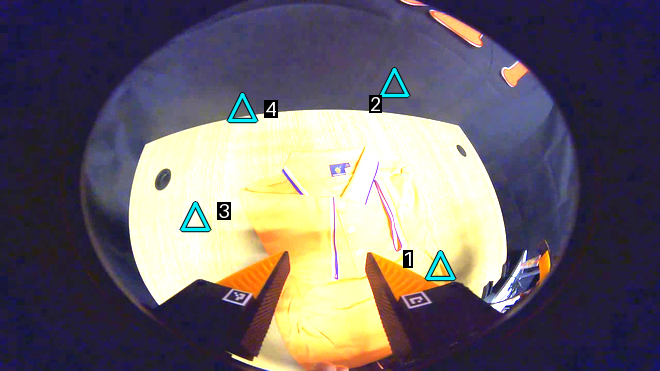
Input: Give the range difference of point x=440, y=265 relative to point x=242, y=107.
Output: -2.2 inches
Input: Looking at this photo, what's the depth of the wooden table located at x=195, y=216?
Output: 8.8 inches
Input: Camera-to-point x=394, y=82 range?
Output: 11.6 inches
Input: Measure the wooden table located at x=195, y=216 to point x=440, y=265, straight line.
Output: 19.2 inches
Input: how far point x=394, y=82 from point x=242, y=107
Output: 14.4 inches
